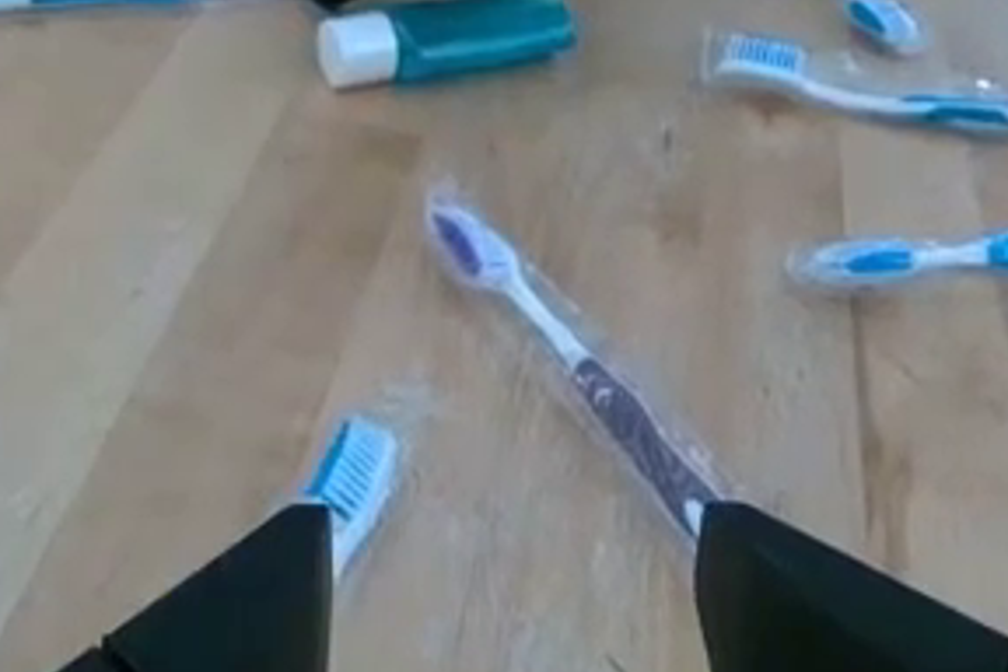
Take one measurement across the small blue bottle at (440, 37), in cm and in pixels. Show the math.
Real size ≈ 9.3 cm
Edges: (319, 56), (571, 18)
Size in the image = √((571 − 319)² + (56 − 18)²) = 255 px
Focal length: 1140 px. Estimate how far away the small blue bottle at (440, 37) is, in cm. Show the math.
Distance from the camera = focal length × real size / size in the image = 1140 × 9.3 / 255 = 41.6 cm
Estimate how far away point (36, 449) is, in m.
0.272
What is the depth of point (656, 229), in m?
0.354
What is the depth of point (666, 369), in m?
0.312
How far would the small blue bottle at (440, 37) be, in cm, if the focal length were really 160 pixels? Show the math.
Distance from the camera = focal length × real size / size in the image = 160 × 9.3 / 255 = 5.8 cm
